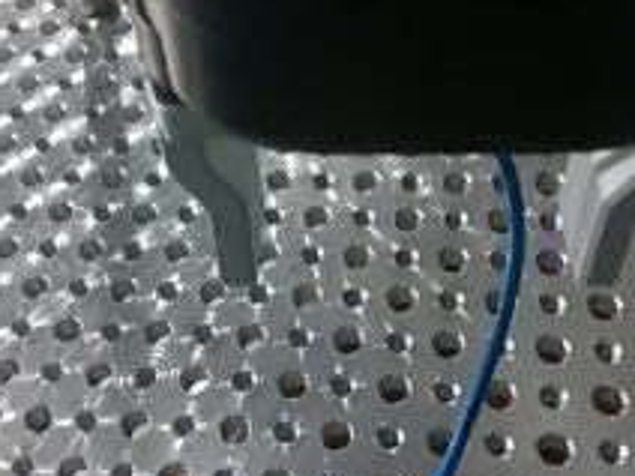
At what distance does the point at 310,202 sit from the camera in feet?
0.938

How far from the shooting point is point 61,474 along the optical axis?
0.819 ft

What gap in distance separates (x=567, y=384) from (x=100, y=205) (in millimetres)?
157

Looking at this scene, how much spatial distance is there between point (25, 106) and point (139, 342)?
11.1 cm

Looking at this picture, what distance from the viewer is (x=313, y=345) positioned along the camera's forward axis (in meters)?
0.258

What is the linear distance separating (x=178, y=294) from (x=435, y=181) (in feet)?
0.285

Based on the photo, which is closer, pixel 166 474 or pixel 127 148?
pixel 166 474

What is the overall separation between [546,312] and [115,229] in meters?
0.136

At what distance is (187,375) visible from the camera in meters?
0.261

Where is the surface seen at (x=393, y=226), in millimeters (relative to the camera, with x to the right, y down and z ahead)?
(23, -4, 276)

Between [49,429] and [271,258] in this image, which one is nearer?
[49,429]

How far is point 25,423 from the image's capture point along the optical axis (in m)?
0.259

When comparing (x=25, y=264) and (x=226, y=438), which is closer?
(x=226, y=438)

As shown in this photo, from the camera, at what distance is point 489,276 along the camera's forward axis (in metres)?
0.262

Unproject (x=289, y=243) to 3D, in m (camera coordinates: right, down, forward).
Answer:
(-0.009, 0.002, 0.278)

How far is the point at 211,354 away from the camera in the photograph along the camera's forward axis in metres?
0.261

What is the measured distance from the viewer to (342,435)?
24.7cm
